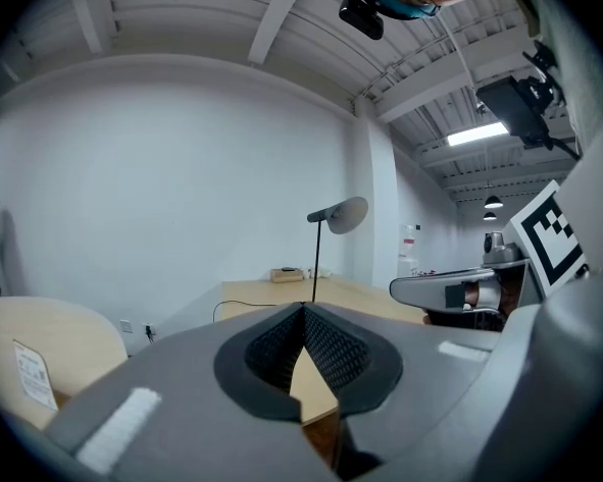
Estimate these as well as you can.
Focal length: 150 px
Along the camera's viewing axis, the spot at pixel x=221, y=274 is 3 feet out.
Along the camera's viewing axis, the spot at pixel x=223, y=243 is 3 feet out.
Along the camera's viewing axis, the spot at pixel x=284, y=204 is 4 feet out.
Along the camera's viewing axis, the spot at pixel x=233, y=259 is 3 feet out.
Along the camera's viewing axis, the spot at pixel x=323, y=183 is 5 feet out.
